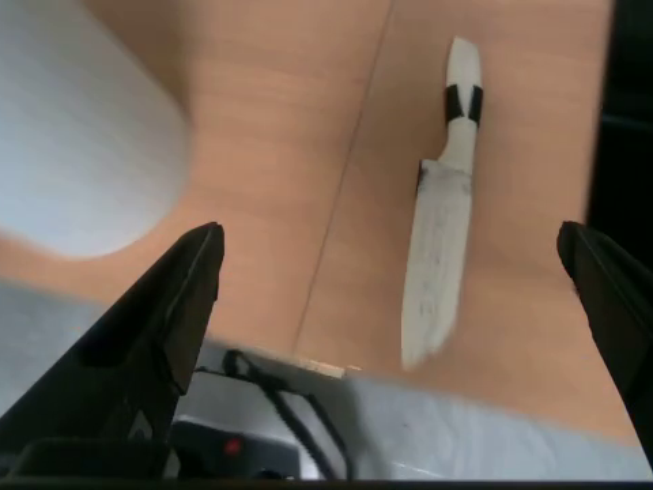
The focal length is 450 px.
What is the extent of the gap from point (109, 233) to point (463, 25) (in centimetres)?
36.8

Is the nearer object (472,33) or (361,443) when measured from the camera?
(472,33)

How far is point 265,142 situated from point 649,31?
37.3 centimetres

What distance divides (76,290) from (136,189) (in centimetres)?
11.7

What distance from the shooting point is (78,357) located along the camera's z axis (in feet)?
0.255

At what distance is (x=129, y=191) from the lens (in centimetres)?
33.8

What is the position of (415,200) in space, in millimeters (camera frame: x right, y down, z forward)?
(76, -38, 376)

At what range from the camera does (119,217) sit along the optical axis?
1.139ft

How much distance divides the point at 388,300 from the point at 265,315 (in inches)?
3.93

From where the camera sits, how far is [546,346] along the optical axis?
33.1cm

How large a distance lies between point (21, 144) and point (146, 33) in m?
0.264

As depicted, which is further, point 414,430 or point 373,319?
point 414,430

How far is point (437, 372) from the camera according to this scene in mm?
339

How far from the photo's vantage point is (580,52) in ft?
1.297

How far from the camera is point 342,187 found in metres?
0.388

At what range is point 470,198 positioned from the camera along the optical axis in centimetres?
36.5

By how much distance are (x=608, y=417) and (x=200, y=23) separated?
50.7cm

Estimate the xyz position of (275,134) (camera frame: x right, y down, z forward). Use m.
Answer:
(-0.046, -0.102, 0.410)

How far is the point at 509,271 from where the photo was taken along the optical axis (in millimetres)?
349

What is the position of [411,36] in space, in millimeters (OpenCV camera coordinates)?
(82, -202, 423)

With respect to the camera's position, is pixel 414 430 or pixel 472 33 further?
pixel 414 430
